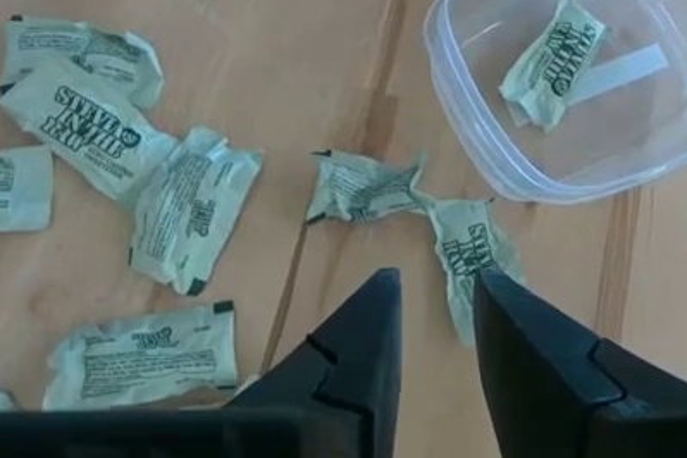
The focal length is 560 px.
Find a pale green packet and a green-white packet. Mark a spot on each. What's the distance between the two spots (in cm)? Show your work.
Pale green packet: pixel (558, 57), depth ≈ 23.0 cm
Green-white packet: pixel (198, 188), depth ≈ 19.4 cm
Difference in the image plane ≈ 14.6 cm
Depth difference = 23.0 - 19.4 = 3.6 cm
Straight-line distance = sqrt(difference in the image plane^2 + depth difference^2) = sqrt(14.6^2 + 3.6^2) = 15.0 cm
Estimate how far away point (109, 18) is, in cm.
21.0
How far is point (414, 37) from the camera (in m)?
0.23
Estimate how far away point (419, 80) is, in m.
0.23
